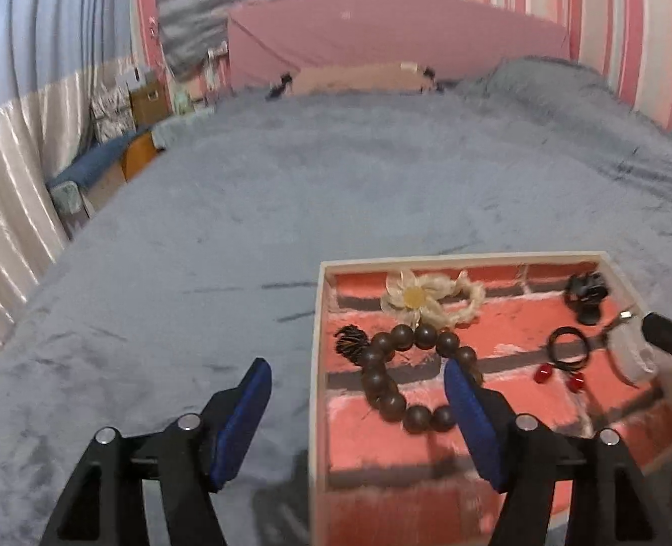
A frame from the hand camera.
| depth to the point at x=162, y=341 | 26.7 cm |
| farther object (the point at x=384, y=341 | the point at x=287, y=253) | the point at x=287, y=253 |
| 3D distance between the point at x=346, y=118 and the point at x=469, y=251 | 63.5 cm |
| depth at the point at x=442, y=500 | 14.9 cm |
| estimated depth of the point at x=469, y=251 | 33.1 cm |
